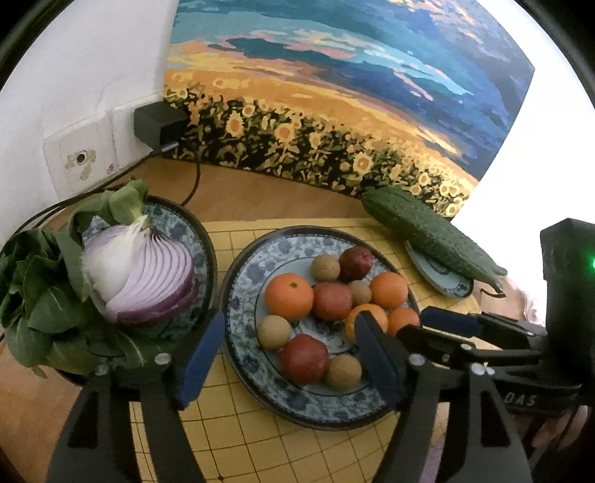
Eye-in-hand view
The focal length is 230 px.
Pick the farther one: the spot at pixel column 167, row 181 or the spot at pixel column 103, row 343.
the spot at pixel column 167, row 181
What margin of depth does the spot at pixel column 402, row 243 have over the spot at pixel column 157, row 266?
0.163 m
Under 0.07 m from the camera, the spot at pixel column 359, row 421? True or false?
false
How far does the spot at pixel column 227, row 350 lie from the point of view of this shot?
0.129 m
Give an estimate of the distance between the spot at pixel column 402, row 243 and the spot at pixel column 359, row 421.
0.232 m
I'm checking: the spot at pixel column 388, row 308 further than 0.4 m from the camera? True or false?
false
